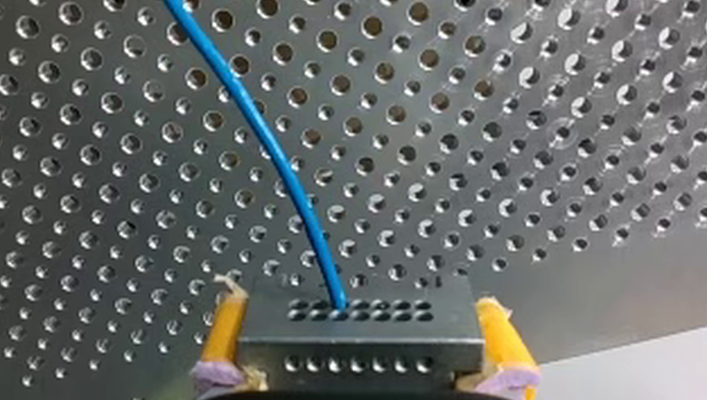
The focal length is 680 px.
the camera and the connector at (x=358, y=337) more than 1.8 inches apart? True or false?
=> True
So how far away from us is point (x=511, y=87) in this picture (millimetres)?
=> 302 millimetres
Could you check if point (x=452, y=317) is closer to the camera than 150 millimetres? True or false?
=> True
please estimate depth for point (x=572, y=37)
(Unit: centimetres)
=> 29.4 centimetres
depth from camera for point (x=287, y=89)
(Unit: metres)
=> 0.302 metres
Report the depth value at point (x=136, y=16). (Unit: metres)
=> 0.290 metres
